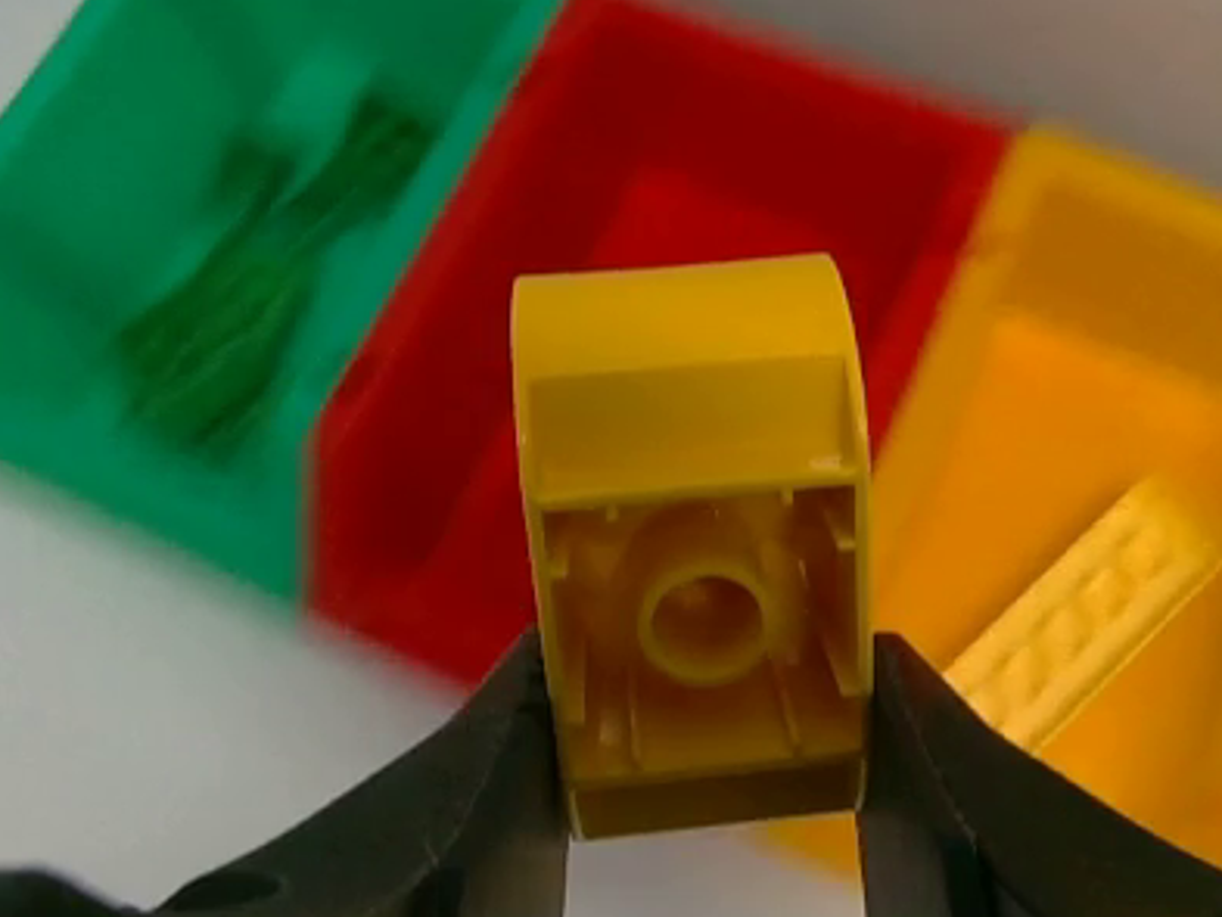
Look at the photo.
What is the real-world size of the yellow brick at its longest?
around 57 millimetres
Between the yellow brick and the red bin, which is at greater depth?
It's the red bin.
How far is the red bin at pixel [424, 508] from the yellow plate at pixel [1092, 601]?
I get 182 millimetres.
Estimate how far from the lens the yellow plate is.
The yellow plate sits about 326 millimetres away.
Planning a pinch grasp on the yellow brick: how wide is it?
Something like 31 millimetres.
